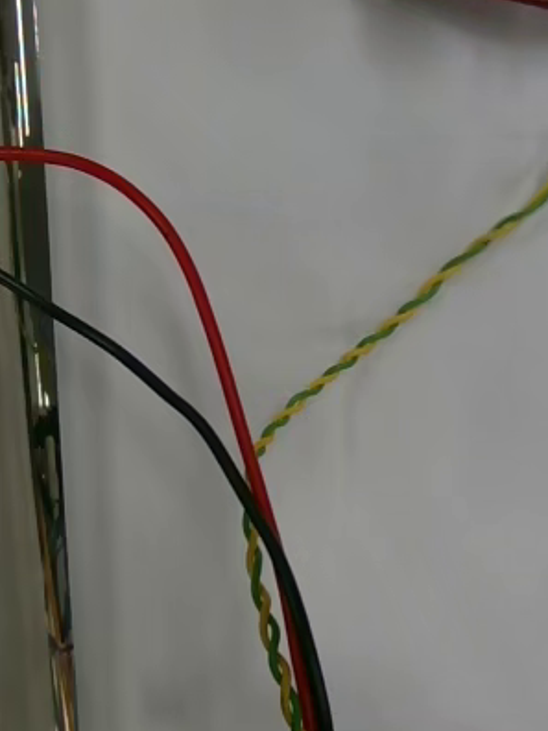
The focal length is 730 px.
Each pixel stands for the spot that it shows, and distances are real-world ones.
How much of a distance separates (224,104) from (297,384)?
0.049 metres

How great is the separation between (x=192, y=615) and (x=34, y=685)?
0.114 ft

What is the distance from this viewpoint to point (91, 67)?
12.5 cm

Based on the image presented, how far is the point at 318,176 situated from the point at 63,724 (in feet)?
0.397

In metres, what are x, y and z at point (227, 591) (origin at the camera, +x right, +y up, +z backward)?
(-0.009, -0.045, -0.142)

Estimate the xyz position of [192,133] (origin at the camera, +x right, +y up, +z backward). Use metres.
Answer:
(-0.013, 0.038, -0.125)

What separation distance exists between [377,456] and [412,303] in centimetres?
2.9

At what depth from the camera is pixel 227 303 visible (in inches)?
5.13

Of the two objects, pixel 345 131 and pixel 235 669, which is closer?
pixel 345 131

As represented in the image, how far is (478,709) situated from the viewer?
0.142 metres

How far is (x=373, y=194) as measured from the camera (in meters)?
0.124

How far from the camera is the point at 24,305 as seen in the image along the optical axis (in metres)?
0.131

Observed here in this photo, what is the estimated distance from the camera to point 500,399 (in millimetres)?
129

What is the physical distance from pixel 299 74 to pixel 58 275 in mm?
54

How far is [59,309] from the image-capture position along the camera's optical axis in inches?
5.12

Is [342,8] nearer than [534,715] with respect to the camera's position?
Yes

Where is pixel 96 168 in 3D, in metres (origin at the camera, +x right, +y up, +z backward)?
(-0.030, 0.033, -0.127)

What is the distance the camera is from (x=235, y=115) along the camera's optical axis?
0.124 m

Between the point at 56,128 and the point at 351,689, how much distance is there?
0.390 feet

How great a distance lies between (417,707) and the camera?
143mm
